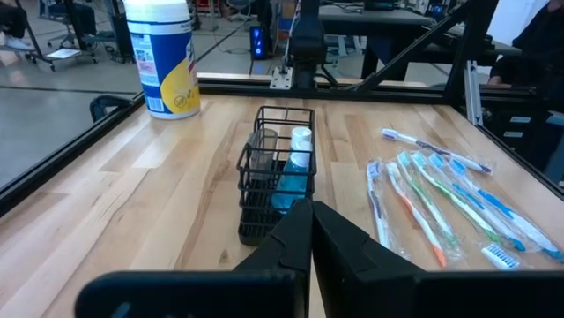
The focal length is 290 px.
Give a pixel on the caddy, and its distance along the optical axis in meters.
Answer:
[310, 222], 0.086 meters

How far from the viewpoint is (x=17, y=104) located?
2591 mm

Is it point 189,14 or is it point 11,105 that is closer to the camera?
point 189,14

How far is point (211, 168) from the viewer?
17.30 inches

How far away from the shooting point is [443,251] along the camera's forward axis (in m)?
0.314

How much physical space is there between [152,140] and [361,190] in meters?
0.367

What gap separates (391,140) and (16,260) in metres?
0.549

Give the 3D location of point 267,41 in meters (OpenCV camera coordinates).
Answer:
(-0.227, -1.574, 3.743)

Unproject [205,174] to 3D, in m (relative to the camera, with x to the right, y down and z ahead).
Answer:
(-0.118, 0.019, 0.425)

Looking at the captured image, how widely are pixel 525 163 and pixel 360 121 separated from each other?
0.288 m

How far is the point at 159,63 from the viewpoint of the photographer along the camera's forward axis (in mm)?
514

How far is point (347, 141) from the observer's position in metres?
0.523

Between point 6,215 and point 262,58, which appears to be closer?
point 6,215

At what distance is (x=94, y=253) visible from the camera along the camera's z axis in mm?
300

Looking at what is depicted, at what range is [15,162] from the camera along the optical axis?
1.828 metres

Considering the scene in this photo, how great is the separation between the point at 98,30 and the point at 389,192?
15.357 ft

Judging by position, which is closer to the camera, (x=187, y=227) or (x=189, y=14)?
(x=187, y=227)

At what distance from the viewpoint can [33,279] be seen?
0.890 ft
